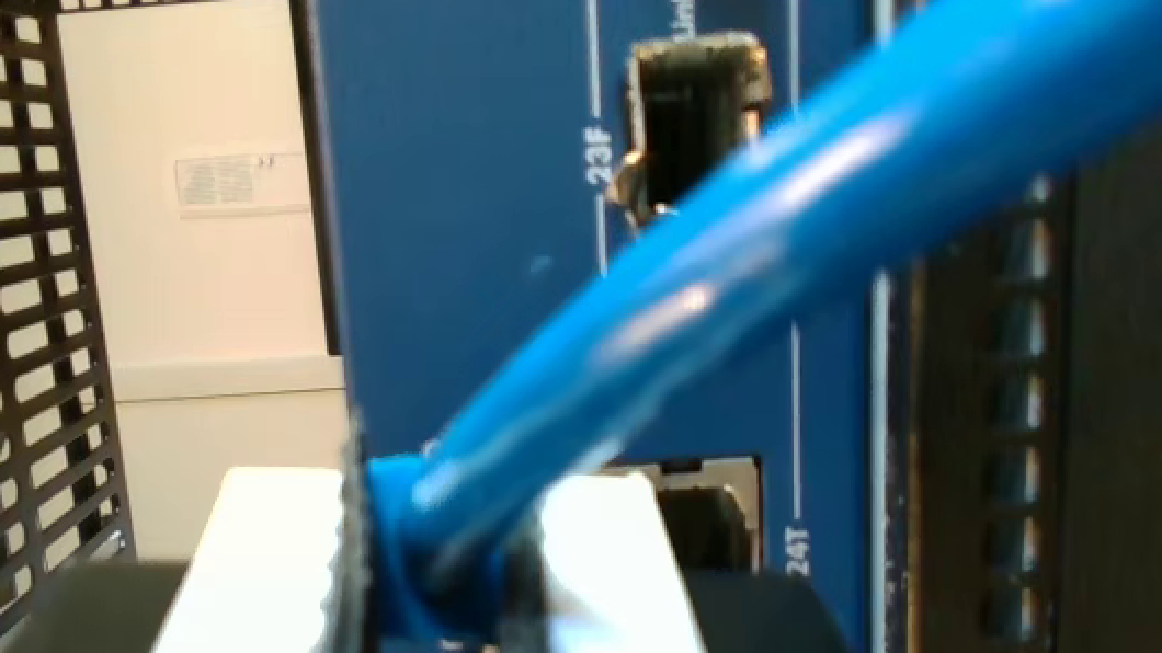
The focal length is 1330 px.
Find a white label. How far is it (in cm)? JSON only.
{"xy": [213, 185], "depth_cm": 229.4}
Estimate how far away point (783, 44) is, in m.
0.105
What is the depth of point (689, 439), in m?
0.114
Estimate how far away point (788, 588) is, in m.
0.094
